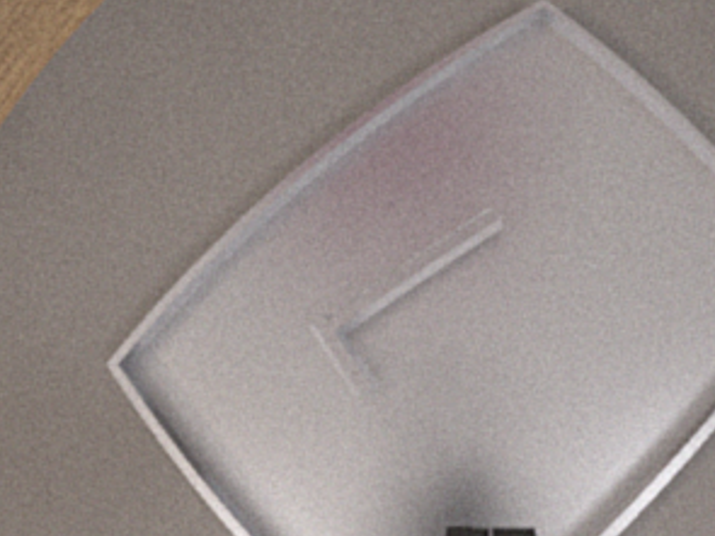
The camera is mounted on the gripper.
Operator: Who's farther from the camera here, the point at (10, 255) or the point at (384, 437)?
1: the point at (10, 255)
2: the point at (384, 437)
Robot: 1
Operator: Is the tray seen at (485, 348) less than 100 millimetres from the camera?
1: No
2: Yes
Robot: 1
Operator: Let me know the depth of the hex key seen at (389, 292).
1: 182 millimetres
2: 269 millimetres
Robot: 1
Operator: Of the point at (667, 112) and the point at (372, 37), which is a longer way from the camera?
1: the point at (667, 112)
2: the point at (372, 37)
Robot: 2
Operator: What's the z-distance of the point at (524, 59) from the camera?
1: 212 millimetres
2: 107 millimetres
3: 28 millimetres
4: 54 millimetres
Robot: 1
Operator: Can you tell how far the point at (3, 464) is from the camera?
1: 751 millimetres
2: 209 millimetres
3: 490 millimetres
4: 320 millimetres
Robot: 2
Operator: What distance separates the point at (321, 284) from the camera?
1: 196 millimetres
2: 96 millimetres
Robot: 1
